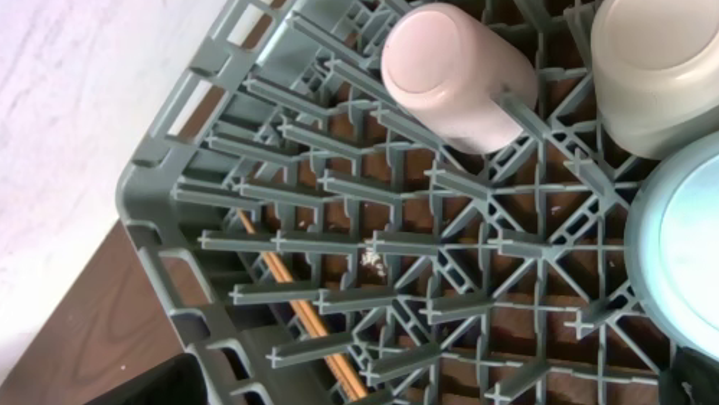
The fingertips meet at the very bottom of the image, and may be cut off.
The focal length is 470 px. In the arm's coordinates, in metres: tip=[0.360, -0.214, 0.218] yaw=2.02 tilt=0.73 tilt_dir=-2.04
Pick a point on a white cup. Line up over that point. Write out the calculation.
White cup: pixel (451, 65)
Going straight down, the gripper lands at: (591, 322)
Gap right in the picture ≈ -0.049 m
Gap up in the picture ≈ 0.130 m
Picture right, in the arm's axes = (cos(yaw), sin(yaw)) = (cos(2.02), sin(2.02)) = (-0.434, 0.901)
Picture up, in the arm's axes = (-sin(yaw), cos(yaw)) = (-0.901, -0.434)
Move = gap right × picture right + gap up × picture up = -0.049 × (-0.434, 0.901) + 0.130 × (-0.901, -0.434) = (-0.096, -0.101) m
Goal = tip + move = (0.360, -0.214) + (-0.096, -0.101) = (0.264, -0.315) m
Length of the move = √((-0.096)² + (-0.101)²) = 0.139 m
Already lined up (within 0.02 m)? 0.139 ≥ 0.02, so no
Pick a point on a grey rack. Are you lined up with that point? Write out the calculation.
Grey rack: pixel (301, 128)
Going straight down, the gripper lands at: (591, 322)
Gap right in the picture ≈ -0.198 m
Gap up in the picture ≈ 0.135 m
Picture right, in the arm's axes = (cos(yaw), sin(yaw)) = (cos(2.02), sin(2.02)) = (-0.434, 0.901)
Picture up, in the arm's axes = (-sin(yaw), cos(yaw)) = (-0.901, -0.434)
Move = gap right × picture right + gap up × picture up = -0.198 × (-0.434, 0.901) + 0.135 × (-0.901, -0.434) = (-0.036, -0.237) m
Goal = tip + move = (0.360, -0.214) + (-0.036, -0.237) = (0.324, -0.451) m
Length of the move = √((-0.036)² + (-0.237)²) = 0.240 m
Lined up (within 0.02 m)? 0.240 ≥ 0.02, so no
